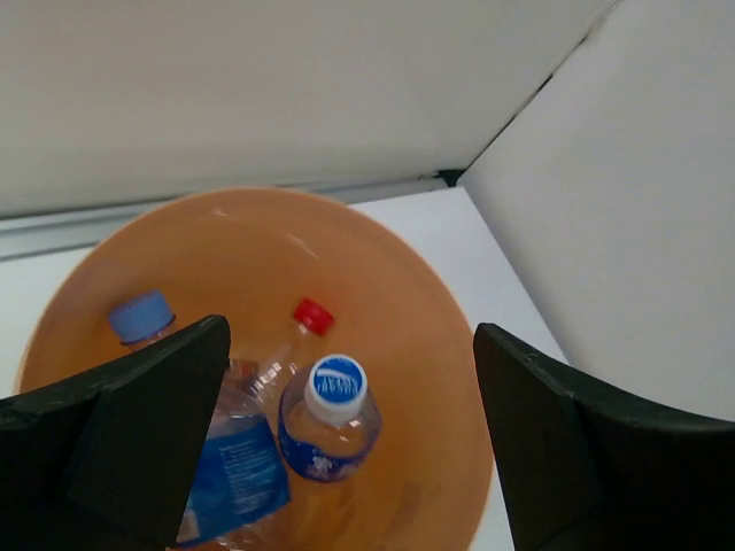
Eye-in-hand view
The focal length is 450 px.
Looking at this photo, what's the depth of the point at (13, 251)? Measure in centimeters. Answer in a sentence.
In camera coordinates, the point at (13, 251) has a depth of 41.9 centimeters.
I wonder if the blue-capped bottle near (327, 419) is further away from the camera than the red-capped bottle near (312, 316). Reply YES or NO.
NO
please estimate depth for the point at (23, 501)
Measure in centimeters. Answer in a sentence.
The range from the camera to the point at (23, 501) is 6.4 centimeters.
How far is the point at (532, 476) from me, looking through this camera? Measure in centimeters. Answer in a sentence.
In this image, the depth of the point at (532, 476) is roughly 9.7 centimeters.
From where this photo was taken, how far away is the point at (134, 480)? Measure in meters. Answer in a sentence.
The camera sees the point at (134, 480) at a depth of 0.092 meters.
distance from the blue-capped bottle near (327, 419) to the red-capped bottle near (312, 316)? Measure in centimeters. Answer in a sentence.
The distance from the blue-capped bottle near (327, 419) to the red-capped bottle near (312, 316) is 9.5 centimeters.
